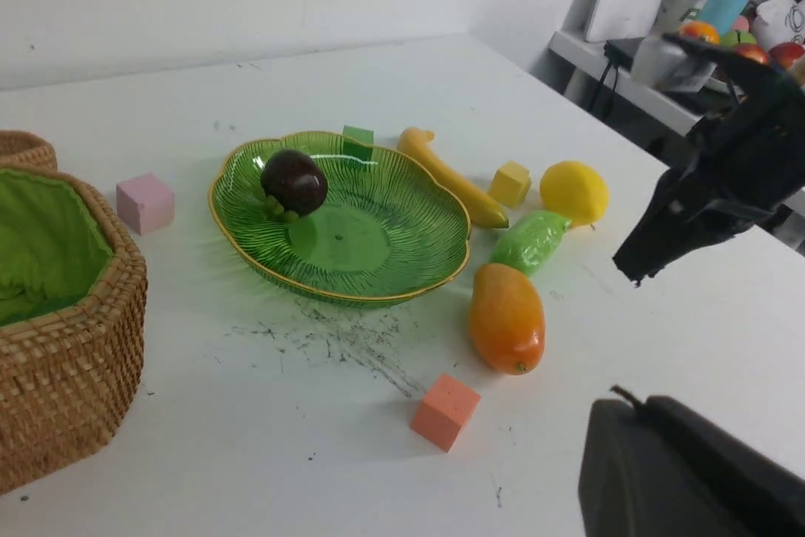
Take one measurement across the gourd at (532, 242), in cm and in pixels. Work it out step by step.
Real size: about 4.9 cm
Opposite edges: (511, 227), (550, 256)
Apparent size = sqrt((550 - 511)^2 + (256 - 227)^2) = 49 px
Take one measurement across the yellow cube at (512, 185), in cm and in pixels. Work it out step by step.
Real size: about 4.3 cm
Opposite edges: (494, 176), (527, 193)
Apparent size = sqrt((527 - 494)^2 + (193 - 176)^2) = 37 px
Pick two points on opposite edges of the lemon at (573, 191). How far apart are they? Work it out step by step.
Real size: about 8.3 cm
Opposite edges: (544, 172), (605, 213)
Apparent size = sqrt((605 - 544)^2 + (213 - 172)^2) = 73 px
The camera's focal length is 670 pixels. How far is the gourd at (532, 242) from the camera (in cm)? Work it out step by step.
Distance = focal length * real size / apparent size = 670 * 4.9 / 49 = 67.0 cm
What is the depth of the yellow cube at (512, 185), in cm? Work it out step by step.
Distance = focal length * real size / apparent size = 670 * 4.3 / 37 = 77.9 cm
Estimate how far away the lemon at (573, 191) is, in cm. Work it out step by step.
Distance = focal length * real size / apparent size = 670 * 8.3 / 73 = 76.2 cm
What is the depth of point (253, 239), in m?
0.617
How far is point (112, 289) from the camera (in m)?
0.383
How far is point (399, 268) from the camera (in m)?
0.639
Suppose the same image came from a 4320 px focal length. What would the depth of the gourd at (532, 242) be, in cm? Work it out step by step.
Distance = focal length * real size / apparent size = 4320 * 4.9 / 49 = 432.0 cm
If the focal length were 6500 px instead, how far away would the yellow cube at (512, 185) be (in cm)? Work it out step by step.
Distance = focal length * real size / apparent size = 6500 * 4.3 / 37 = 755.4 cm
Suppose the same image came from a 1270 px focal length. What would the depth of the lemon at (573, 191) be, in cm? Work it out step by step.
Distance = focal length * real size / apparent size = 1270 * 8.3 / 73 = 144.4 cm
